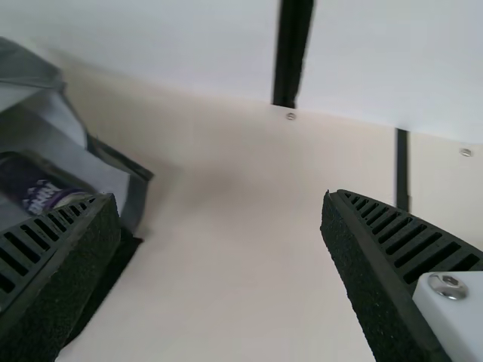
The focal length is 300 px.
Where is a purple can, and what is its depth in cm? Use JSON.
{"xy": [34, 188], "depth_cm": 32.8}
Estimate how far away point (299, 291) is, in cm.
32.9
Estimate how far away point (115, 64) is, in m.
0.503
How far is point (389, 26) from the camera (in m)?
0.331
